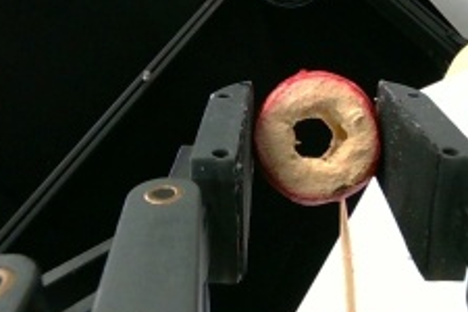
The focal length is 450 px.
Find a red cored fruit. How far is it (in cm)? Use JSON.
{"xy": [317, 96], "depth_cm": 10.6}
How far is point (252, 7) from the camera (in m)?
1.425
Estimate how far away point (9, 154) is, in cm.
112.0
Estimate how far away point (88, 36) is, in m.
1.233
